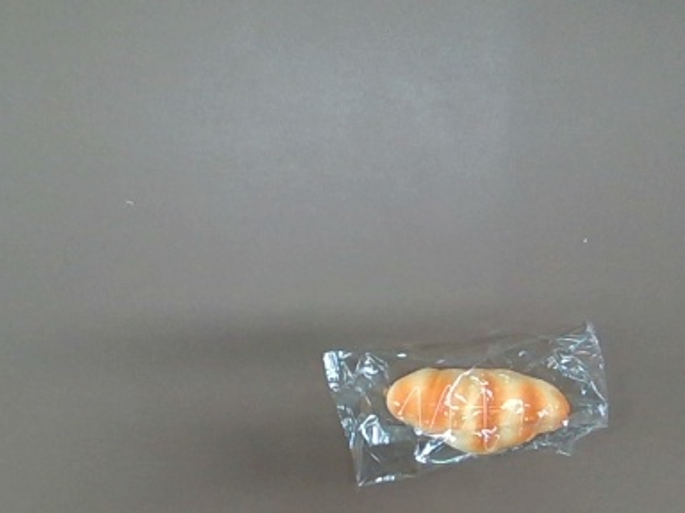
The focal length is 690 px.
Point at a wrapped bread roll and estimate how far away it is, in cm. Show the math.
Location: (478, 408)
Edges: (389, 412), (569, 412)
Span in pixels = 569 − 389 = 180 px
Real span ≈ 13.1 cm
Distance = focal length × real span ÷ span in pixels = 690 × 13.1 ÷ 180 = 50.2 cm
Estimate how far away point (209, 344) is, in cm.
52.1
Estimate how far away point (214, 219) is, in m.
0.504
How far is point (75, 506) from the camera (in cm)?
54.5
